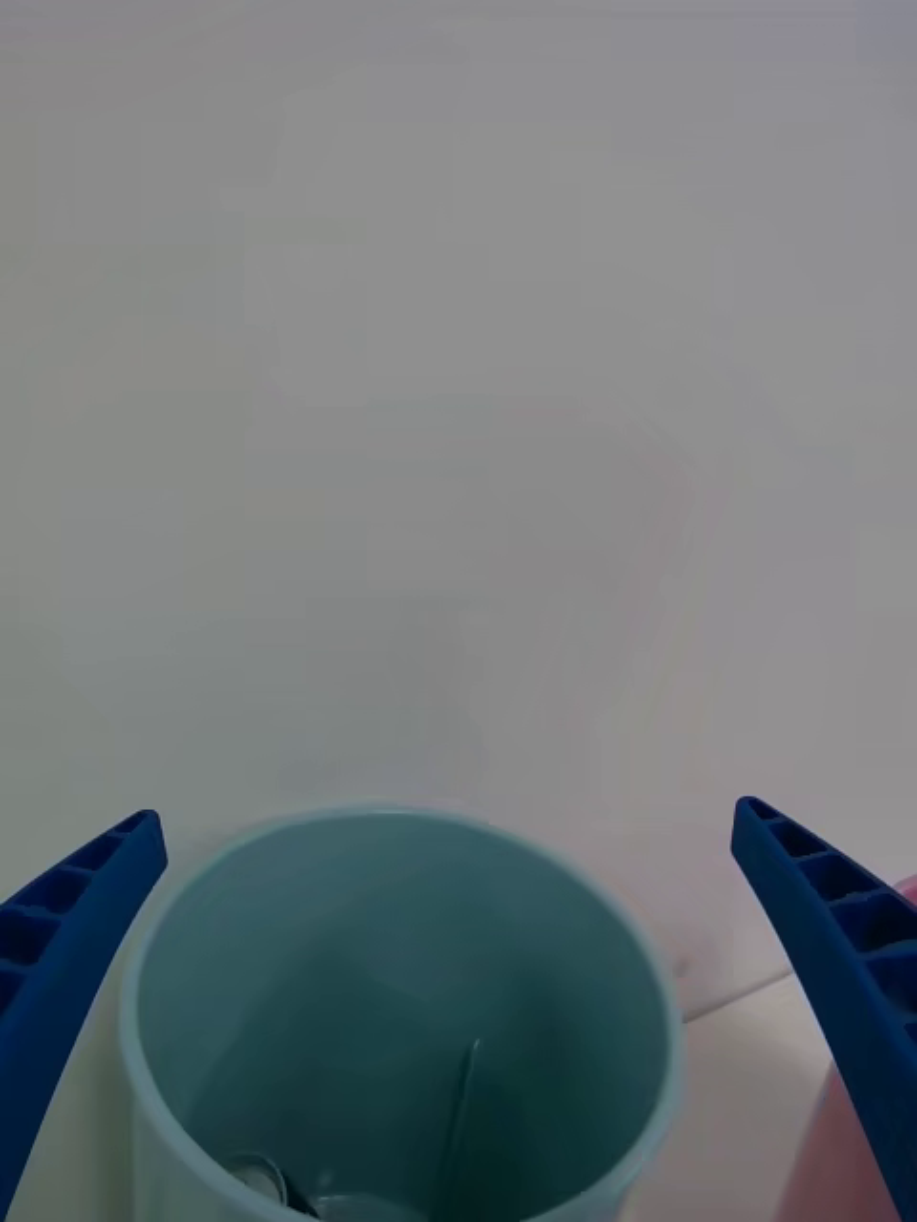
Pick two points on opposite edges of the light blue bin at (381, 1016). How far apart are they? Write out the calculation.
Actual span ≈ 16.0 cm
Edge pixels: (121, 1015), (677, 1015)
Span in pixels = 677 − 121 = 556 px
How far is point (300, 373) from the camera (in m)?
0.23
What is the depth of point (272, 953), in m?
0.29
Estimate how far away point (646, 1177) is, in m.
0.41
